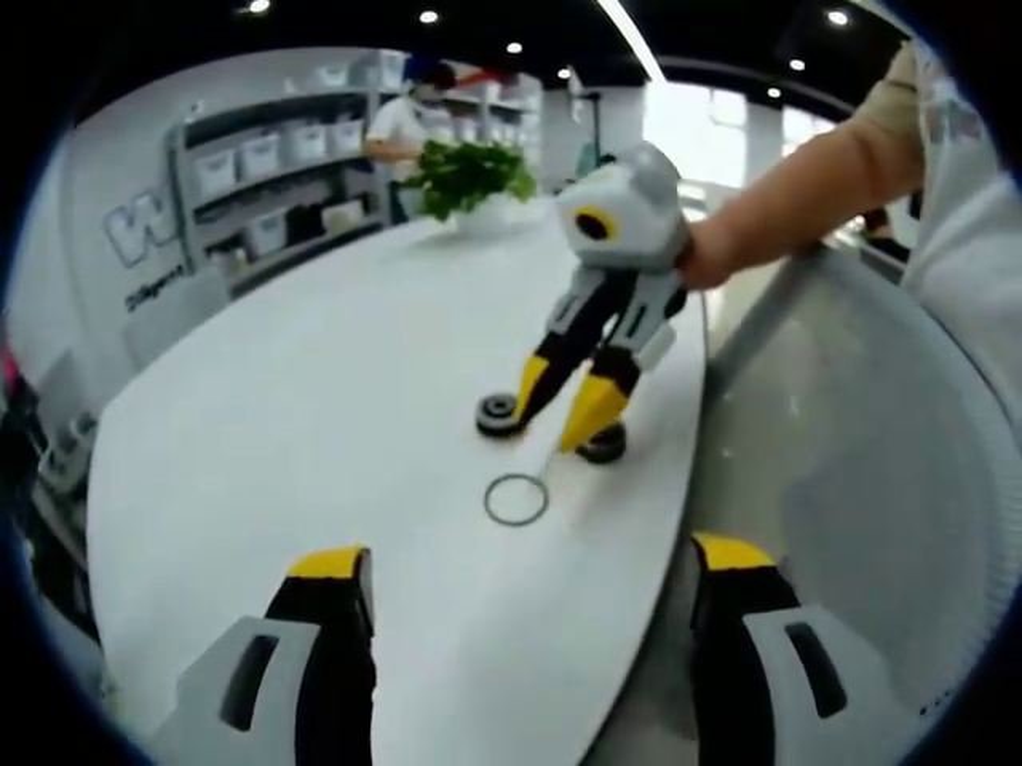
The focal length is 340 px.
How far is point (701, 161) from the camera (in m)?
3.506
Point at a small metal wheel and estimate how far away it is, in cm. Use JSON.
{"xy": [604, 447], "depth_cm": 24.4}
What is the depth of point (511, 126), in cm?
305.4
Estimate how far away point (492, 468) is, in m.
0.255
